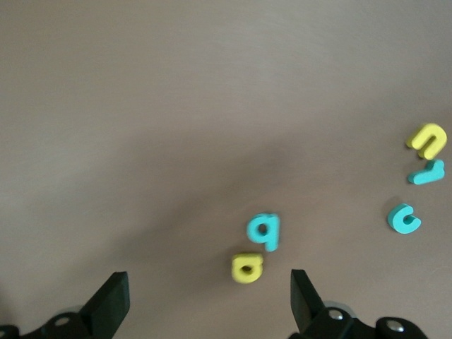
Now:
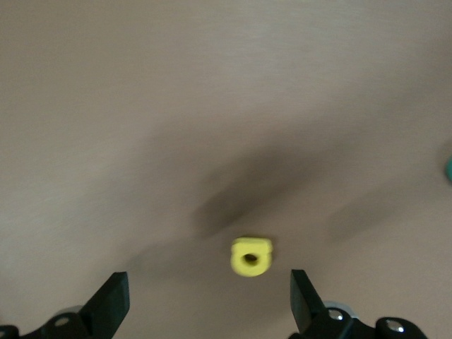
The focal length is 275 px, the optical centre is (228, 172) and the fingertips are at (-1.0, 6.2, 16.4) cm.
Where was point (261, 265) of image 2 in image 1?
[255, 274]
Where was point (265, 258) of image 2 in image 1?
[258, 268]
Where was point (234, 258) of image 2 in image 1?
[234, 269]
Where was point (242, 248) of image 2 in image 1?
[240, 261]
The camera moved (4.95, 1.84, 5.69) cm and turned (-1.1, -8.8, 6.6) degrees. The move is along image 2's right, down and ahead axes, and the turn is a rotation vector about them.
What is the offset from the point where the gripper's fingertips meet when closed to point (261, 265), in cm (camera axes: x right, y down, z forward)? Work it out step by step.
Match in image 1: (255, 274)
Lens distortion: small
With the camera's turn undone = (255, 274) rotated by (1.1, 8.8, -6.6) degrees = (310, 265)
Disparity in x = 310 - 261 = 49 px
Pixels from centre = 310 - 228 = 82 px
Depth = (focal length * move right - pixels from centre * move ahead) / disparity = (275 * 4.95 - 82 * 5.69) / 49 = (1361.25 - 466.58) / 49 = 894.67 / 49 = 18.3 cm
Right of the camera = (x - centre x) * depth / focal length = (261 - 228) * 18.3 / 275 = 2.2 cm
Down from the camera = (y - centre y) * depth / focal length = (265 - 172) * 18.3 / 275 = 6.2 cm
From the fingertips = (right, down, depth) - fingertips = (2.2, 6.2, 18.3) - (-1.0, 6.2, 16.4) = (3.2, 0.0, 1.9) cm
Between the fingers? no
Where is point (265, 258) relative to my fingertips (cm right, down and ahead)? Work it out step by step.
Match in image 1: (258, 268)
Lens distortion: small
With the camera's turn undone = (258, 268) rotated by (1.1, 8.8, -6.6) degrees = (312, 258)
Disparity in x = 312 - 265 = 47 px
Pixels from centre = 312 - 228 = 84 px
Depth = (focal length * move right - pixels from centre * move ahead) / disparity = (275 * 4.95 - 84 * 5.69) / 47 = (1361.25 - 477.96) / 47 = 883.29 / 47 = 18.8 cm
Right of the camera = (x - centre x) * depth / focal length = (265 - 228) * 18.8 / 275 = 2.5 cm
Down from the camera = (y - centre y) * depth / focal length = (258 - 172) * 18.8 / 275 = 5.9 cm
From the fingertips = (right, down, depth) - fingertips = (2.5, 5.9, 18.8) - (-1.0, 6.2, 16.4) = (3.5, -0.3, 2.4) cm
Between the fingers? no
